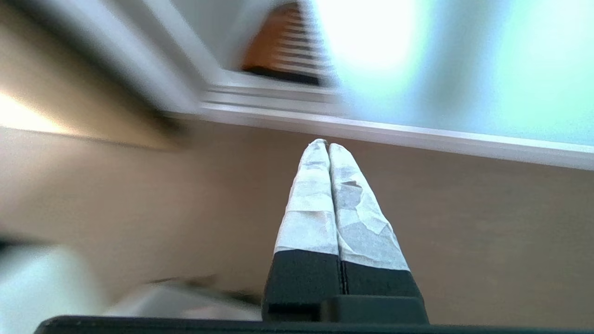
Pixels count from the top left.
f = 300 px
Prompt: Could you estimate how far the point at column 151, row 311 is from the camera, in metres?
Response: roughly 0.56 metres

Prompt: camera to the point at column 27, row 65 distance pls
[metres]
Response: roughly 0.67 metres

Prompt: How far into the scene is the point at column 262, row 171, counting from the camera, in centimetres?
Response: roughly 95 centimetres

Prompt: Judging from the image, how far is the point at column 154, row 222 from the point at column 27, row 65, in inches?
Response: roughly 21 inches

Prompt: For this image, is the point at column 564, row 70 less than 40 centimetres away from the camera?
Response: no

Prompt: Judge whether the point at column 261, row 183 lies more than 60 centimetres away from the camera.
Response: yes

